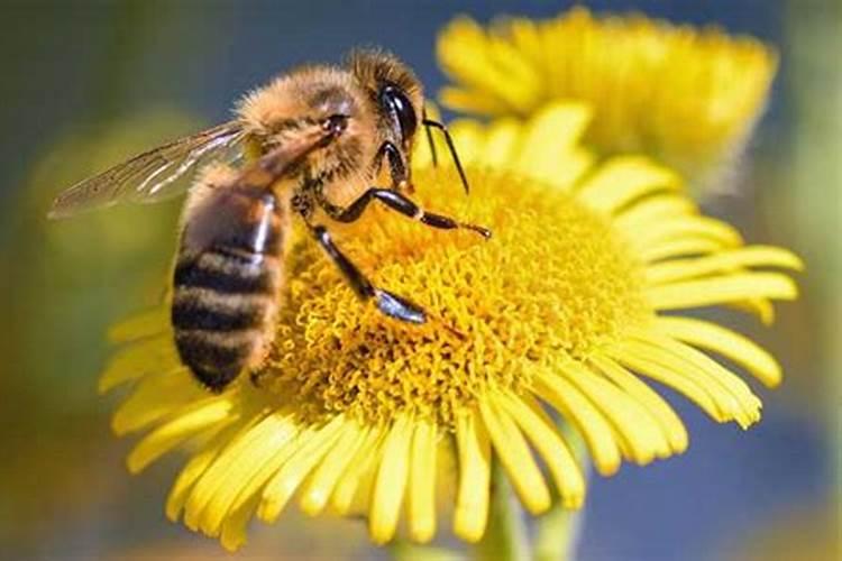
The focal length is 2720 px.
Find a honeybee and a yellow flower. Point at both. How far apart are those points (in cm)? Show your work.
Honeybee: at (272, 185), depth ≈ 8.2 cm
Yellow flower: at (472, 352), depth ≈ 8.5 cm
Offset across the image ≈ 0.8 cm
Depth offset = 8.5 − 8.2 = 0.3 cm
Distance = √(offset across the image² + depth offset²) = √(0.8² + 0.3²) = 0.9 cm
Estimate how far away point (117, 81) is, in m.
0.117
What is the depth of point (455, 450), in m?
0.084
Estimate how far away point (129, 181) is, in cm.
8.9
